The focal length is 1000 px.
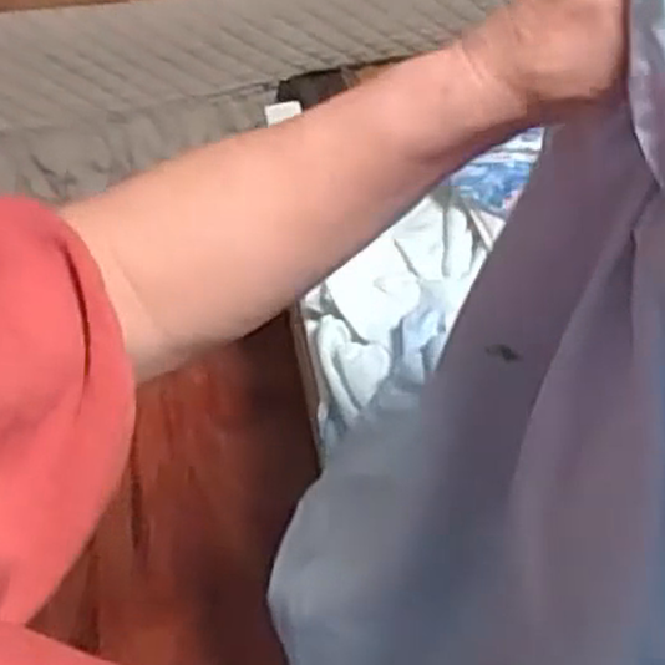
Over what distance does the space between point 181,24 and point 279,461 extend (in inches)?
30.03

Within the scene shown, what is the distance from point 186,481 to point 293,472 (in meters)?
0.181

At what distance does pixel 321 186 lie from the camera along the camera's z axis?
38.6 cm

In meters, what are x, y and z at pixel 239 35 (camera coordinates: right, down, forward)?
(-0.120, -0.386, 1.263)

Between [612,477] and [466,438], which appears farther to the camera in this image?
[466,438]

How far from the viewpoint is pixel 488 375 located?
1.919ft

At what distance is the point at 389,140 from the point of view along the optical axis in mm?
373

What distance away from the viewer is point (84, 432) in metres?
0.399

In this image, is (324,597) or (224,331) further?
(324,597)

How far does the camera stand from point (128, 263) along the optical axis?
398mm

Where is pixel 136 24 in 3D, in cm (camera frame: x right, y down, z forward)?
(-24.9, -39.3, 124.0)

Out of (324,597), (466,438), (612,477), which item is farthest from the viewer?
(324,597)

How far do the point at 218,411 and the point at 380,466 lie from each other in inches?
31.13

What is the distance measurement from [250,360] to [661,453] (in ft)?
3.702

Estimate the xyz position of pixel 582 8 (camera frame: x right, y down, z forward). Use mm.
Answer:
(84, -110, 327)

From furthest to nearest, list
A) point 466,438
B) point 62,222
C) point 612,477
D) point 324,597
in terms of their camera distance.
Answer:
point 324,597, point 466,438, point 612,477, point 62,222

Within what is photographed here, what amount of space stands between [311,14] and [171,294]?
3.079ft

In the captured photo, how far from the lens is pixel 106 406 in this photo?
39.9 cm

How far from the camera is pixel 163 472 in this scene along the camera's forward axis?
169.4cm

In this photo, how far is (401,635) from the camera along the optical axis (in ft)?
2.405

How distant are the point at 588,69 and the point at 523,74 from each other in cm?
2.3

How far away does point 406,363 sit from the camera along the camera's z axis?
0.935m
